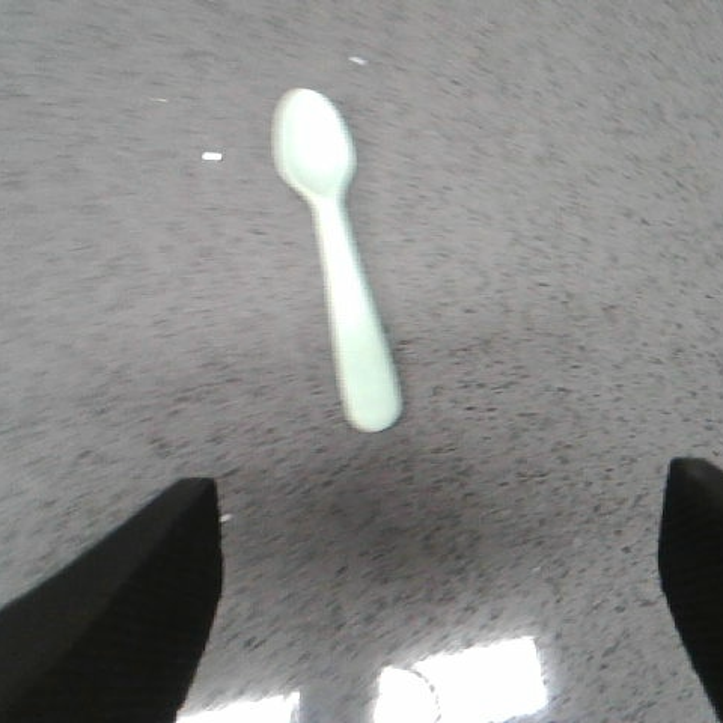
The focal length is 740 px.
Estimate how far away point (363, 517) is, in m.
0.30
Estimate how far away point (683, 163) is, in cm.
36.8
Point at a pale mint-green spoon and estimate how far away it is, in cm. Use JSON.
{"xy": [312, 143], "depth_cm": 33.6}
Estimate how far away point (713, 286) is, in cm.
34.8
